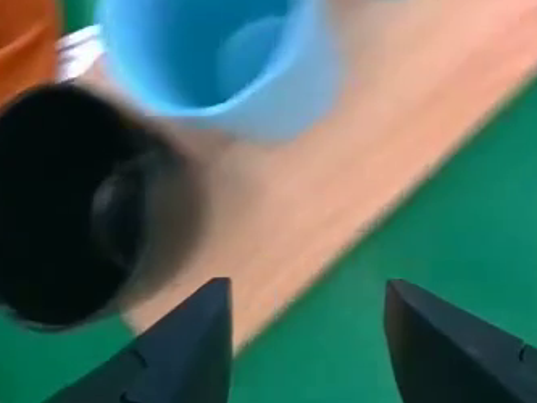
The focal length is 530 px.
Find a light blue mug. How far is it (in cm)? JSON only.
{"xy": [212, 12], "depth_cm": 26.2}
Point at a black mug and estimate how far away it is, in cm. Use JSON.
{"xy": [78, 189], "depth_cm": 32.0}
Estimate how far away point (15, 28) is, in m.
0.395
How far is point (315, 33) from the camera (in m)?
0.204
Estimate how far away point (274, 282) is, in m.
0.286
